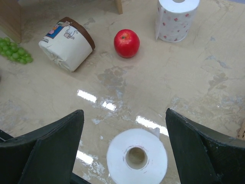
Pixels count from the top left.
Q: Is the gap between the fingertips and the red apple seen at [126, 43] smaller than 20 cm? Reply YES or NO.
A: NO
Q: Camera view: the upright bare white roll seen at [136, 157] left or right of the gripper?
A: Right.
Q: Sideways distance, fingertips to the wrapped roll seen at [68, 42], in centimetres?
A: 15.1 cm to the left or so.
